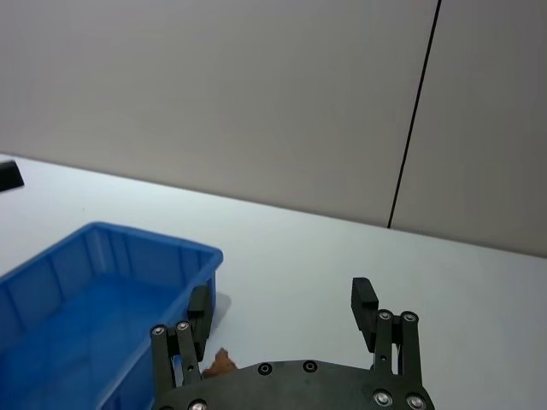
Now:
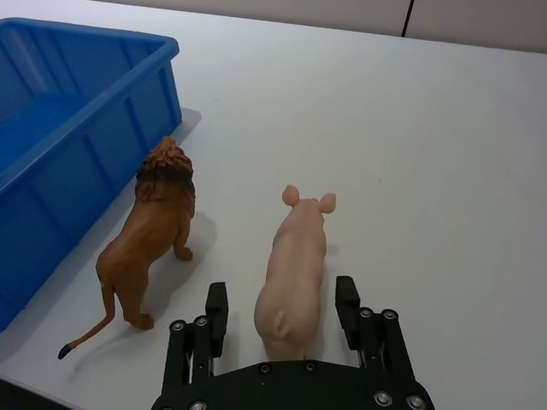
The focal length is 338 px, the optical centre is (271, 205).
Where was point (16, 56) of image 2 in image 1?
[92, 248]
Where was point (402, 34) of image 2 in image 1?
[388, 225]
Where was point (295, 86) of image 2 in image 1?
[306, 275]
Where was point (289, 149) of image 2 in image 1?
[304, 339]
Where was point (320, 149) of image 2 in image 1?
[329, 340]
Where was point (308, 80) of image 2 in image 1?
[316, 269]
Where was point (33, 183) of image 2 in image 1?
[121, 390]
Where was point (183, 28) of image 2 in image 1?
[213, 211]
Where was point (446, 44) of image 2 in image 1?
[424, 237]
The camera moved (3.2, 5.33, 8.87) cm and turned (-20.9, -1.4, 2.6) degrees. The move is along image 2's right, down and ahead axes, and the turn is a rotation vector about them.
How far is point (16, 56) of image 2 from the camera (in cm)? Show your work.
Match in image 1: (92, 248)
Lens distortion: small
With the camera's turn undone = (92, 248) rotated by (20.9, 1.4, -2.6) degrees = (99, 131)
Disparity in x = 99 - 16 = 83 px
Pixels from centre = 99 - 271 = -172 px
Depth = (focal length × move right - pixels from centre × move ahead) / disparity = (338 × 3.2 - (-172) × 8.87) / 83 = (1081.6 - (-1525.64)) / 83 = 2607.24 / 83 = 31.4 cm
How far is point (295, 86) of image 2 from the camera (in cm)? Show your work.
Match in image 1: (306, 275)
Lens distortion: small
With the camera's turn undone = (306, 275) rotated by (20.9, 1.4, -2.6) degrees = (314, 148)
Disparity in y = 148 - 86 = 62 px
Pixels from centre = 148 - 205 = -57 px
Depth = (focal length × move down - pixels from centre × move ahead) / disparity = (338 × 5.33 - (-57) × 8.87) / 62 = (1801.54 - (-505.59)) / 62 = 2307.13 / 62 = 37.2 cm
